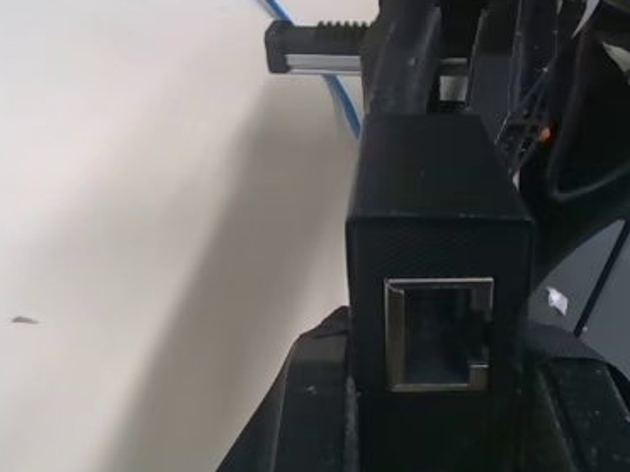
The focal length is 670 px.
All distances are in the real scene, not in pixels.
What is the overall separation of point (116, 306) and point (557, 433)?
0.165 metres

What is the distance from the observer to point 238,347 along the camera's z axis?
217 mm

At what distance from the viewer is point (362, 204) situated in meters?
0.075

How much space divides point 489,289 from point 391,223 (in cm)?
1.3

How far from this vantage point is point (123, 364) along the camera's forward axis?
19.5cm

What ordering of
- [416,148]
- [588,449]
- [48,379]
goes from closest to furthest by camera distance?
[588,449], [416,148], [48,379]

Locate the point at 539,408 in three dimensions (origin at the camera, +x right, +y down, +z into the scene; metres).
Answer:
(0.025, 0.019, 0.073)

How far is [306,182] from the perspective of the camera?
0.950ft

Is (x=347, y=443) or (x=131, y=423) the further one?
(x=131, y=423)

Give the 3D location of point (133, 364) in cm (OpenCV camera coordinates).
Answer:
(-5.2, 3.7, 19.6)

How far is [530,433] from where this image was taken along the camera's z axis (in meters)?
0.075

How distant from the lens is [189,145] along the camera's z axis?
278 millimetres

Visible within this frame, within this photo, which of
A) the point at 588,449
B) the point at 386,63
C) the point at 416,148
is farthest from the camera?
the point at 386,63

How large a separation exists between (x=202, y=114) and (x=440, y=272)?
240mm

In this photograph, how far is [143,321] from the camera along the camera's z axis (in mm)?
208

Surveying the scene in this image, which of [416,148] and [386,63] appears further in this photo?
[386,63]

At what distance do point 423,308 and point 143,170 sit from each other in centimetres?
20.3

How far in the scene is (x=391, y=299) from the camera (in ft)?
0.236

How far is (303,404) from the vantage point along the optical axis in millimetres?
72

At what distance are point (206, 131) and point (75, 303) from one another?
0.355ft

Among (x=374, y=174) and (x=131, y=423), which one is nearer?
(x=374, y=174)

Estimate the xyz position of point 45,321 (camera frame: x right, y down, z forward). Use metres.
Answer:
(-0.076, 0.025, 0.195)
